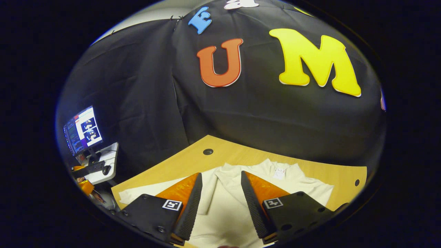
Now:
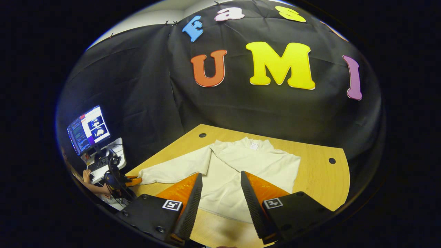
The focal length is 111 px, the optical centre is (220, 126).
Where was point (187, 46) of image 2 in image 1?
[193, 39]
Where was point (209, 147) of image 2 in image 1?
[215, 173]
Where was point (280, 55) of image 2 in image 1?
[317, 47]
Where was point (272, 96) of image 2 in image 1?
[307, 104]
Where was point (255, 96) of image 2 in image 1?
[282, 102]
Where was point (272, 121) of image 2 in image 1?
[304, 138]
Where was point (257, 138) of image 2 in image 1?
[282, 160]
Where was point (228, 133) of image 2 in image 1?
[242, 151]
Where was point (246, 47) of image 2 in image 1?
[270, 33]
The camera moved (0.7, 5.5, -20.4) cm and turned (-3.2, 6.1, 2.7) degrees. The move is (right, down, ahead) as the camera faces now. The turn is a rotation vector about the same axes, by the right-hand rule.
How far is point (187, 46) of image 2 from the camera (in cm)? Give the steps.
Same point in image 1: (193, 39)
Lens distortion: too large to triangulate
Estimated depth ≈ 62.6 cm
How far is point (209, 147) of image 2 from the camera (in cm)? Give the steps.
Same point in image 1: (215, 173)
Lens distortion: too large to triangulate
Estimated depth ≈ 61.9 cm
